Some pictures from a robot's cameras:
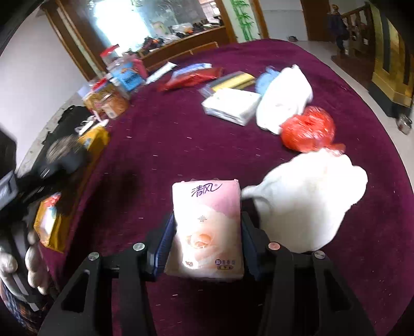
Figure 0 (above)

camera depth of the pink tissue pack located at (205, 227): 9.9 centimeters
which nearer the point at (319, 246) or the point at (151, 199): the point at (319, 246)
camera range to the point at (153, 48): 94.2 centimeters
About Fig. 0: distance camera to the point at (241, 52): 41.4 centimeters
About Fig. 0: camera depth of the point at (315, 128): 11.8 centimeters
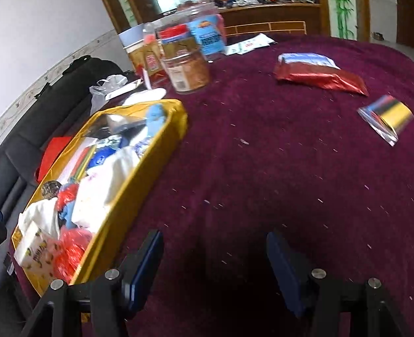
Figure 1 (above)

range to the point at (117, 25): 121.6 centimeters
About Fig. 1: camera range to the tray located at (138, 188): 21.6 centimeters
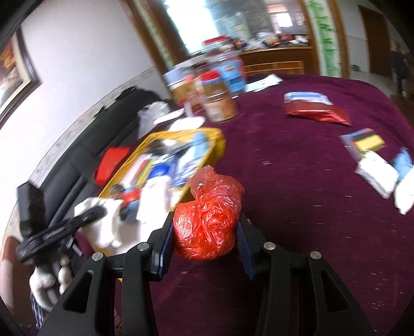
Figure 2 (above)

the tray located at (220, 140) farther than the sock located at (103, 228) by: 10.0 centimeters
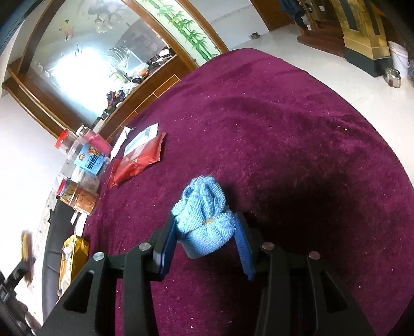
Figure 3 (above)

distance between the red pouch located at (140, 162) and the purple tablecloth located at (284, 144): 24.6 centimeters
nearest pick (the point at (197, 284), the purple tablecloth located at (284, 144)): the point at (197, 284)
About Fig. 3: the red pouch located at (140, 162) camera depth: 28.0 centimeters
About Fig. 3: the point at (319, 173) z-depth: 10.5 centimeters
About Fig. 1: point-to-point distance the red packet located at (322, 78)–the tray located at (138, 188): 33.1 centimeters
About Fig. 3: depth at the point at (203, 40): 85.4 centimeters
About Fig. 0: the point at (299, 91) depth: 14.4 centimeters
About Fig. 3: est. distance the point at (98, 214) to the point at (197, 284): 35.3 centimeters
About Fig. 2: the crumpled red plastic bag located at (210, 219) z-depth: 9.9 centimeters
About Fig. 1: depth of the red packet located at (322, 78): 27.9 centimeters
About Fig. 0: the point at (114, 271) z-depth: 5.9 centimeters
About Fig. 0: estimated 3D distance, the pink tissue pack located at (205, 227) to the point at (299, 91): 17.6 centimeters
